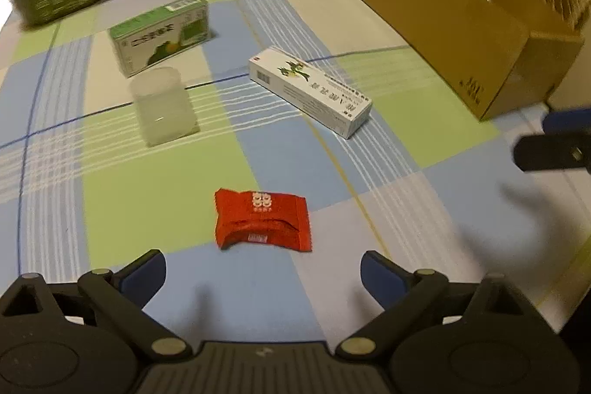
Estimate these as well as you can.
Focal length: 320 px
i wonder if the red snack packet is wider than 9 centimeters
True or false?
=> false
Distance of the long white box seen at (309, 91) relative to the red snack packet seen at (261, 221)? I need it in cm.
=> approx. 13.5 centimeters
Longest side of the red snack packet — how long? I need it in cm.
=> approx. 6.9 centimeters
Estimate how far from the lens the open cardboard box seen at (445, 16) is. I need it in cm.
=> approx. 30.8 centimeters
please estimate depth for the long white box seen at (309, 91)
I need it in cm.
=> approx. 29.0 centimeters
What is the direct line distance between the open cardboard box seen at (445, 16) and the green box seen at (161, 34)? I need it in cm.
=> approx. 33.2 centimeters
